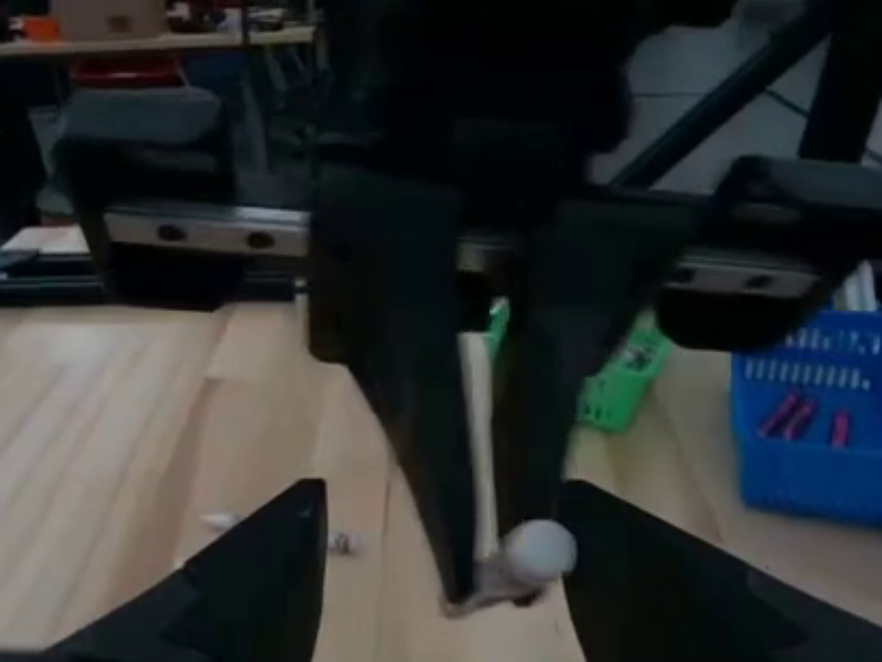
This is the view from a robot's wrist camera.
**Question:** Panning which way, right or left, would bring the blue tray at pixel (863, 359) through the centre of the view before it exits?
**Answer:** Right

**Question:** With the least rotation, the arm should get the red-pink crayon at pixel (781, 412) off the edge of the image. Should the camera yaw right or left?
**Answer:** Left

